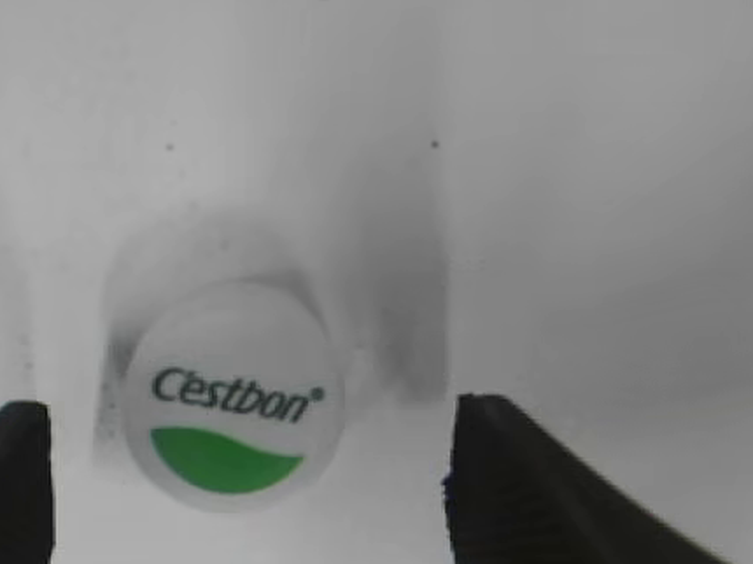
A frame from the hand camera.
- Estimate the camera's range to the cap at pixel (230, 396).
a: 23 cm
b: 11 cm
c: 5 cm
- b
- teleop here, will the cap at pixel (230, 396) fit between the pads at 1 cm open?
a: No
b: Yes
- a
